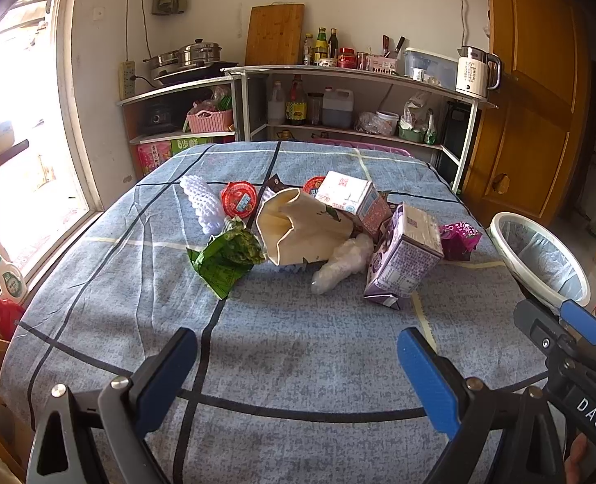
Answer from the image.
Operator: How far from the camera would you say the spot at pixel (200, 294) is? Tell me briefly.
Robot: 208 mm, roughly.
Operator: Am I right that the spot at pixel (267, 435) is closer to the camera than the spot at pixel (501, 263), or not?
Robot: yep
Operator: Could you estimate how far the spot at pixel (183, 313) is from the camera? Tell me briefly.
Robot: About 188 mm.
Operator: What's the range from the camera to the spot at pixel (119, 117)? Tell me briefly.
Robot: Somewhere near 1002 mm.
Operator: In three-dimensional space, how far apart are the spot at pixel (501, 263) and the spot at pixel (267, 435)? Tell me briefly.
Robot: Just about 317 mm.
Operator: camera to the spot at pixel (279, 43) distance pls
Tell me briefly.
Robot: Close to 1076 mm.
